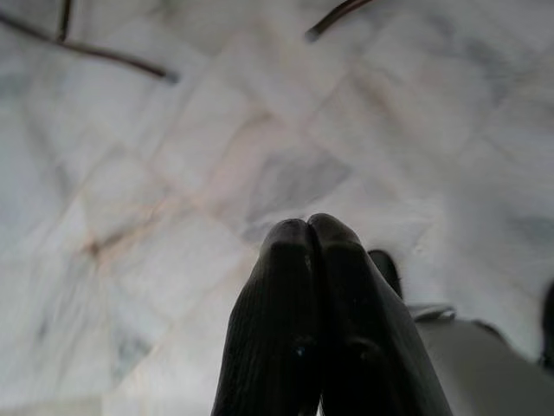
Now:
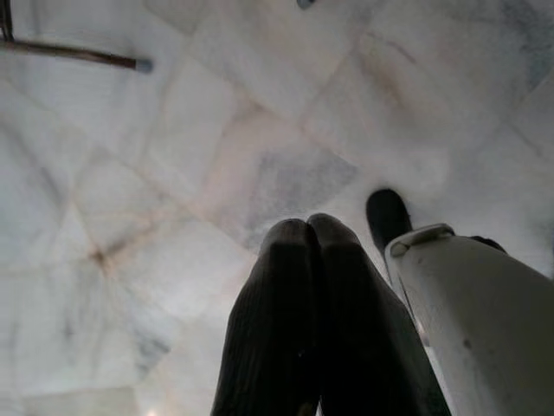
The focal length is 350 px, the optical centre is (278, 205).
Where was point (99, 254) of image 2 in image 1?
[94, 246]
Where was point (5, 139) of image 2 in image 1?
[27, 138]
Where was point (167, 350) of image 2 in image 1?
[147, 352]
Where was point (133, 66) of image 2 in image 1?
[162, 76]
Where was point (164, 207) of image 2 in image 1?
[169, 200]
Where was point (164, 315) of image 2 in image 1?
[151, 310]
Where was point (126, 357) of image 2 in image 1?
[101, 360]
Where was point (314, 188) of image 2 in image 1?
[312, 185]
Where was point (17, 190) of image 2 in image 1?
[26, 183]
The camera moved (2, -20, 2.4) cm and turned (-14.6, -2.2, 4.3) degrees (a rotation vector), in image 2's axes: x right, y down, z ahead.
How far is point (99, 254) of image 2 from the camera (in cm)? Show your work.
In image 1: (94, 246)
Lens distortion: small
Without the rotation = (94, 246) rotated by (14.6, 2.2, -4.3) degrees = (111, 169)
Disparity in y = 169 − 254 = -85 px
Pixels from centre = 169 − 205 = -36 px
Depth = (focal length × move down − pixels from centre × move ahead) ÷ disparity = (350 × (-20) − (-36) × 2.4) ÷ (-85) = (-7000 − (-86.4)) ÷ (-85) = -6913.6 ÷ (-85) = 81.3 cm
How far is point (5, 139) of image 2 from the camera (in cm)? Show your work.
In image 1: (27, 138)
Lens distortion: small
Without the rotation = (27, 138) rotated by (14.6, 2.2, -4.3) degrees = (20, 62)
Disparity in y = 62 − 139 = -77 px
Pixels from centre = 62 − 205 = -143 px
Depth = (focal length × move down − pixels from centre × move ahead) ÷ disparity = (350 × (-20) − (-143) × 2.4) ÷ (-77) = (-7000 − (-343.2)) ÷ (-77) = -6656.8 ÷ (-77) = 86.5 cm
